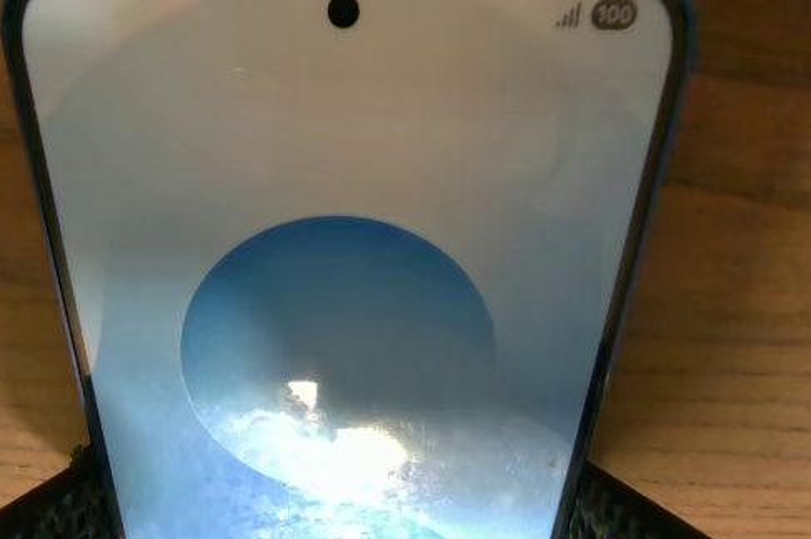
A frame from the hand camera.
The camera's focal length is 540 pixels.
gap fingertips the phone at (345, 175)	5.8 cm
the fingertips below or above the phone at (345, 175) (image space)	below
